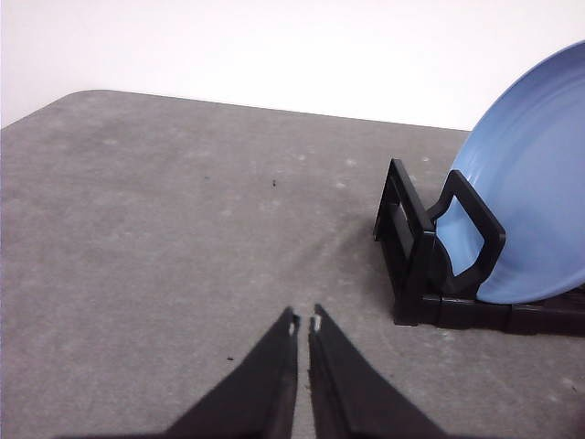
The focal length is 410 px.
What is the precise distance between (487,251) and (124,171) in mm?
380

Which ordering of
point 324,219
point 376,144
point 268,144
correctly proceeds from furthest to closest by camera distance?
1. point 376,144
2. point 268,144
3. point 324,219

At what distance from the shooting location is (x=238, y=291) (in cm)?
31.4

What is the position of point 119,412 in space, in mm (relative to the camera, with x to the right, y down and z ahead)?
(-98, 103, 222)

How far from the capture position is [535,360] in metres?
0.285

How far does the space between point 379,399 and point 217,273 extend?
0.874 ft

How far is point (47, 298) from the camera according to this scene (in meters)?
0.288

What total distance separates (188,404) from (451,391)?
0.511 feet

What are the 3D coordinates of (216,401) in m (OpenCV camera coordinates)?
(-0.016, 0.033, 0.076)

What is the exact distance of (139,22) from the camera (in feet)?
2.173

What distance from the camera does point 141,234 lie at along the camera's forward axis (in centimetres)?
36.4

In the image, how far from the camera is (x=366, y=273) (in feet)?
1.147

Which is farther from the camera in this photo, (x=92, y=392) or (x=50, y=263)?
(x=50, y=263)

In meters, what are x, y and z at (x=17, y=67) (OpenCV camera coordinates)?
(-0.488, -0.259, 0.707)

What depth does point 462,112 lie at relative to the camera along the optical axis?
27.86 inches

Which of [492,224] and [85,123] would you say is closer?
[492,224]

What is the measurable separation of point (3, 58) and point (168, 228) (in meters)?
0.576

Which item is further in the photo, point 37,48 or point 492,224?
point 37,48

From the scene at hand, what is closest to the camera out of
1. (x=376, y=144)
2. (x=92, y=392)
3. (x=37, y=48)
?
(x=92, y=392)

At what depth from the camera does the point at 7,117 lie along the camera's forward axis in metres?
0.755

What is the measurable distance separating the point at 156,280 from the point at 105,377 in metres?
0.088

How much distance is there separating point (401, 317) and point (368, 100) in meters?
0.490

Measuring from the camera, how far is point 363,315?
305mm
